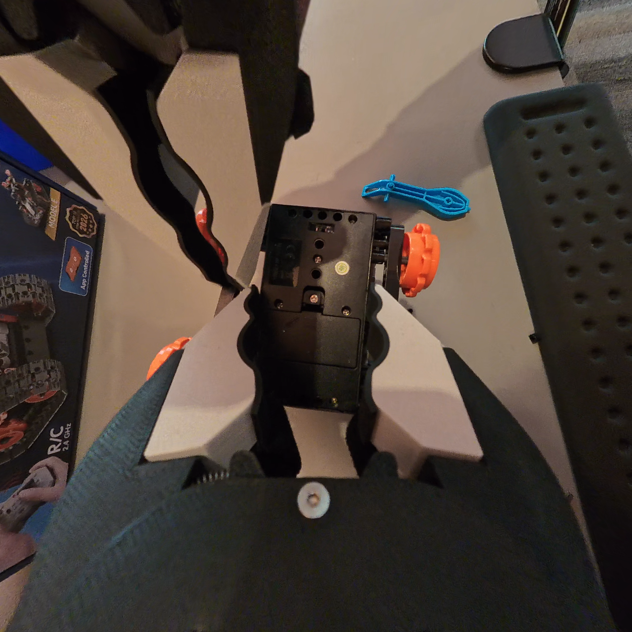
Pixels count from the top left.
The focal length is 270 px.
What's the camera's distance to the tracked vehicle at x=40, y=307? A rough figure will do. Reply in plain English.
Answer:
Along the camera's viewing axis, the tracked vehicle at x=40, y=307 is 23 centimeters out.
Of the dark perforated rubbery mat at x=564, y=274 and the pale table at x=444, y=102, which lies nearer to the camera? Reply in plain English.
Answer:
The nearer to the camera, of the dark perforated rubbery mat at x=564, y=274 and the pale table at x=444, y=102, is the dark perforated rubbery mat.
For pixel x=563, y=269 and pixel x=220, y=408, which is farther from the camera? Reply in plain English.
Answer:
In this photo, of pixel x=563, y=269 and pixel x=220, y=408, the more distant one is pixel x=563, y=269.
Which is nearer to us in this shot, pixel x=204, y=281 or pixel x=181, y=456? Reply in plain English.
Answer:
In the depth comparison of pixel x=204, y=281 and pixel x=181, y=456, the closer one is pixel x=181, y=456.
Along the viewing direction, how far away is pixel x=489, y=176? A rough figure will do. Reply in plain English.
Answer:
The range from the camera to pixel x=489, y=176 is 25 centimeters.
What margin of depth does pixel x=395, y=266 have over pixel x=150, y=394? A rough figure will do. Reply in plain English.
Answer:
Pixel x=395, y=266 is farther from the camera than pixel x=150, y=394 by 7 centimeters.
